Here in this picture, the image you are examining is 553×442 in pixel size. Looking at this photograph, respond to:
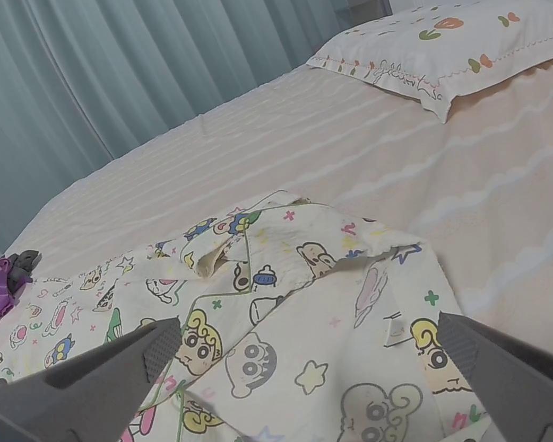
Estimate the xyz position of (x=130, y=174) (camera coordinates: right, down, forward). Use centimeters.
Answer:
(-46.8, -13.9, 81.8)

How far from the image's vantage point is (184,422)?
159mm

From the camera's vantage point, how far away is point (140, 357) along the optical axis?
7.5 cm

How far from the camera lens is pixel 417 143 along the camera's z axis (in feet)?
0.952

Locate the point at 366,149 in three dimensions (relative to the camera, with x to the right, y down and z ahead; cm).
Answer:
(11.5, -9.1, 33.1)

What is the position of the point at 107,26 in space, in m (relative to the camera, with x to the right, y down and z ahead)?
(-0.902, -0.966, 1.081)

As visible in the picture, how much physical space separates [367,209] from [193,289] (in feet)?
0.581

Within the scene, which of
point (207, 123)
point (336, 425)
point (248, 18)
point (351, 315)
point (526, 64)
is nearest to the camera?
point (336, 425)

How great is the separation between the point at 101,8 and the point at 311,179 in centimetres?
155.5

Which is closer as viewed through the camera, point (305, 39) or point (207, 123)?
point (207, 123)

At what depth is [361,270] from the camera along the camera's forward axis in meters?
0.203

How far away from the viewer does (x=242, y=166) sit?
46.1cm

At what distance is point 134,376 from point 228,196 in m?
0.334

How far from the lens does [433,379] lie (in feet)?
0.385

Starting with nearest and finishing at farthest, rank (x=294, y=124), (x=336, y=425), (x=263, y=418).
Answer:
(x=336, y=425)
(x=263, y=418)
(x=294, y=124)

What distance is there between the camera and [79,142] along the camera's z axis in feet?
4.616

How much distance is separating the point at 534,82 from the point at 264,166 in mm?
445

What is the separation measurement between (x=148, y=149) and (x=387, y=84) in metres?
0.938

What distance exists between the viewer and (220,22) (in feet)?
3.804

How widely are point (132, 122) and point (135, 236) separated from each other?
4.097ft

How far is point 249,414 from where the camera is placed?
0.157m

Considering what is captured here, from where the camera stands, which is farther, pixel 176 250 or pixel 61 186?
pixel 61 186
